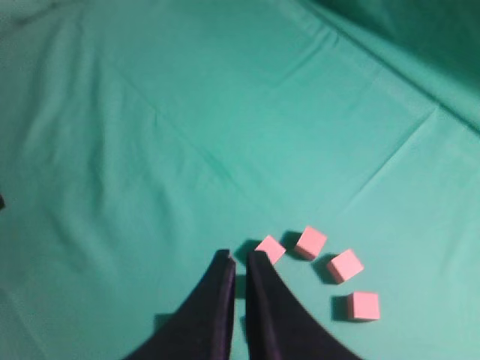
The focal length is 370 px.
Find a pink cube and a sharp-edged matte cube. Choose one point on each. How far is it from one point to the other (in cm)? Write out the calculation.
Pink cube: pixel (346, 265), depth: about 48.3 cm
Sharp-edged matte cube: pixel (274, 250), depth: about 48.2 cm
Offset across the image: about 9.6 cm
Depth offset = 48.3 - 48.2 = 0.1 cm
Distance = sqrt(offset across the image^2 + depth offset^2) = sqrt(9.6^2 + 0.1^2) = 9.6 cm
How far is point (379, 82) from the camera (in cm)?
66.4
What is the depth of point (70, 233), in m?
0.519
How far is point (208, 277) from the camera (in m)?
0.096
